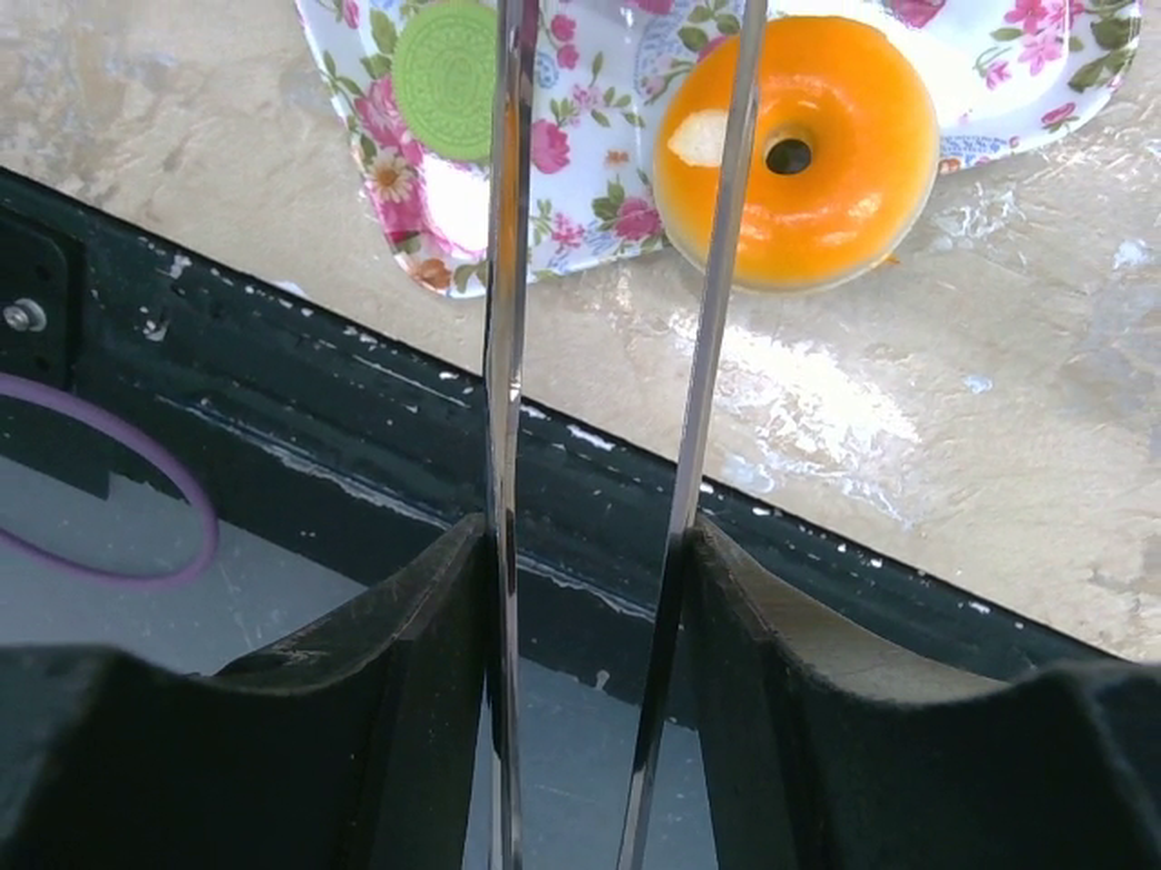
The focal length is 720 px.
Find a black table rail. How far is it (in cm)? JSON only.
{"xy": [273, 415], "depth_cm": 28.6}
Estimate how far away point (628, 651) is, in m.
0.298
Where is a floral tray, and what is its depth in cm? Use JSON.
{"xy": [583, 202], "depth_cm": 22.7}
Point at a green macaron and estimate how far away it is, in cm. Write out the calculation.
Location: (443, 73)
Opposite edges: (392, 83), (496, 83)
Span in the image = 496 - 392 = 104 px
Actual span: about 3.2 cm
Distance = focal length * actual span / span in the image = 720 * 3.2 / 104 = 22.2 cm
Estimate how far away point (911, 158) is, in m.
0.168
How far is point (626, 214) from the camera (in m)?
0.227
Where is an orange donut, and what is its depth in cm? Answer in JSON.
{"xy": [815, 164], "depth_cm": 17.4}
